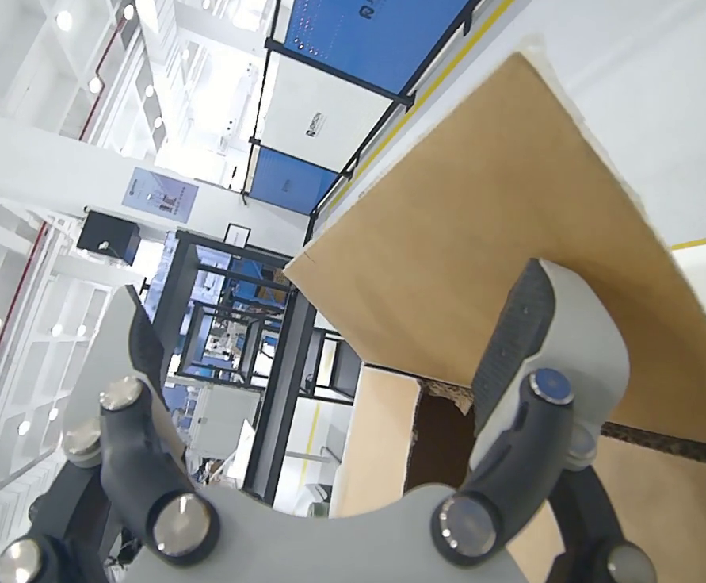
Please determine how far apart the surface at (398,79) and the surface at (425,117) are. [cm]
Approximately 41.7 centimetres.
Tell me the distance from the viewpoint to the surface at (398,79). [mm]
Approximately 2744 millimetres.
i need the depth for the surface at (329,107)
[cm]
Approximately 315.7 centimetres.
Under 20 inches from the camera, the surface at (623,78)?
No.
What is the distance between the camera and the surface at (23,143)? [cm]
Approximately 299.4 centimetres.
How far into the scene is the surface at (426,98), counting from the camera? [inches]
Approximately 105.2 inches.
